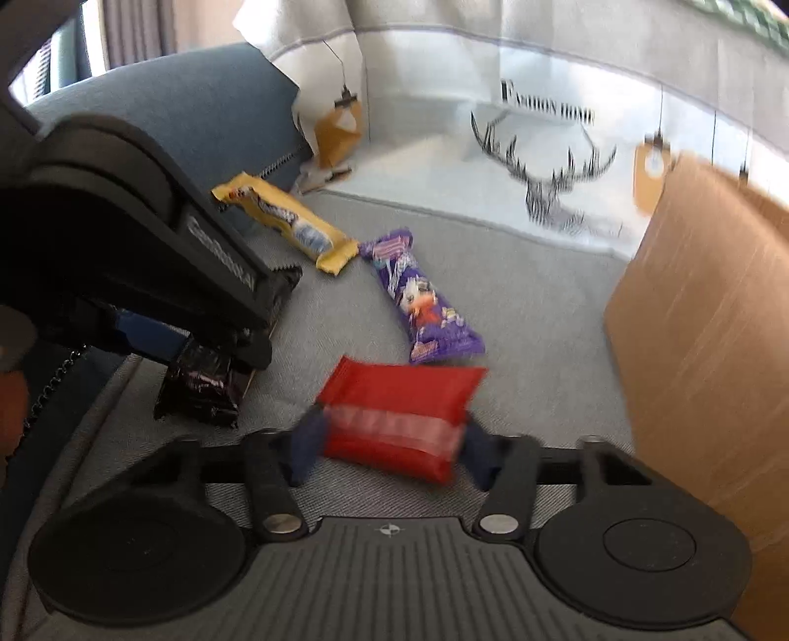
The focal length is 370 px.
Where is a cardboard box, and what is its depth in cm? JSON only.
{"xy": [697, 314], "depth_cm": 12.3}
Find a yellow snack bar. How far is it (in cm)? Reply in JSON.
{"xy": [267, 203], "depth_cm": 24.2}
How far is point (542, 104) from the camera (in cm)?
35.7
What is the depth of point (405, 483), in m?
0.149
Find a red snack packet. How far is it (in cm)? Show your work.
Pixel: (393, 417)
Endpoints: (381, 469), (406, 365)
Size in pixels = sqrt((406 - 381)^2 + (469 - 365)^2) = 107 px
Physical size ≈ 4.3 cm
Distance = focal length * physical size / size in pixels = 370 * 4.3 / 107 = 14.9 cm
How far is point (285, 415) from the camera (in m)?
0.170
